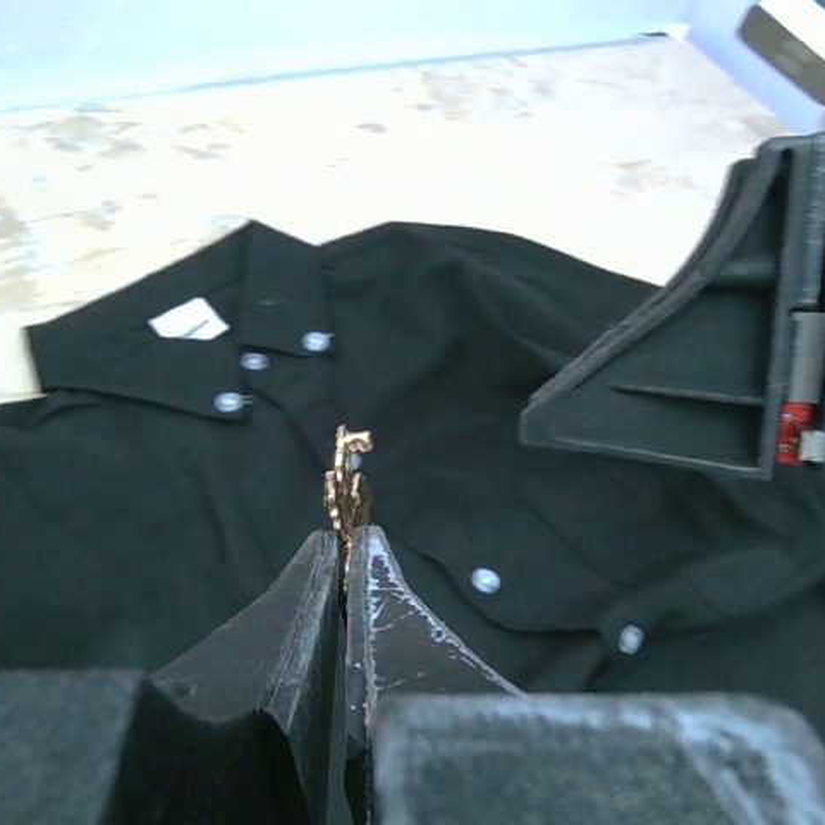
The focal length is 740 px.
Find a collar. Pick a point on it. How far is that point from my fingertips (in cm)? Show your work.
Where the fingertips would meet: at (348, 545), depth ≈ 14.8 cm
Collar: at (100, 353), depth ≈ 37.7 cm
Ahead = object depth - fingertip depth = 37.7 - 14.8 = 22.9 cm
Right of the fingertips ≈ -13.9 cm
Down from the fingertips ≈ -5.9 cm
Total distance = √(ahead² + right² + down²) = √(22.9² + (-13.9)² + (-5.9)²) = 27.4 cm
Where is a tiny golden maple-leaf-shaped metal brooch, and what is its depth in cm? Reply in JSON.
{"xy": [348, 494], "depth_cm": 14.5}
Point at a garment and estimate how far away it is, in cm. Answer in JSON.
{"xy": [95, 514], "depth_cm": 32.4}
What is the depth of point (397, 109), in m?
0.569
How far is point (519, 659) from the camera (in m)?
0.322
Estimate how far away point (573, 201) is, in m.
0.543
